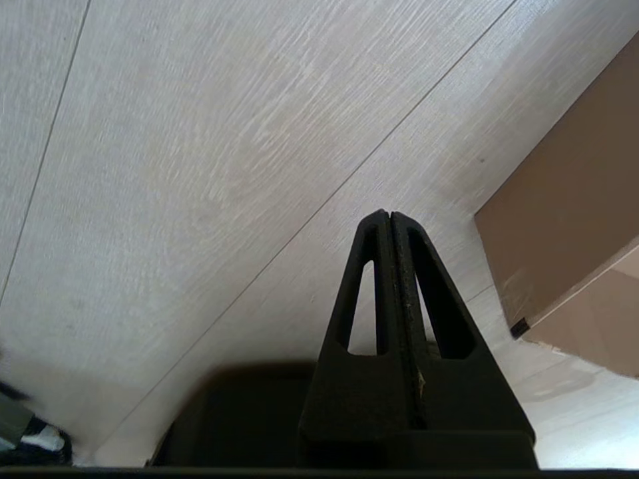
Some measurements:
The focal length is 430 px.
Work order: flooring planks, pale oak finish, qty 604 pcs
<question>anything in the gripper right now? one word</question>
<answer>Nothing</answer>
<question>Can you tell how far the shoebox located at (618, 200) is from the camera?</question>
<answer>23.7cm.</answer>
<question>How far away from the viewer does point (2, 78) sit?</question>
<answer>31.2cm.</answer>
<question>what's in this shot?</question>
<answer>A wrist-camera view of a closed black gripper over a pale wood-look floor, with a brown box-like object at the right and a partly visible dark item at the lower left.</answer>
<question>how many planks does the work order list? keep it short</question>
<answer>604 pcs</answer>
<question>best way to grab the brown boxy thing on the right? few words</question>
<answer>Open the jaws, pinch an edge gently</answer>
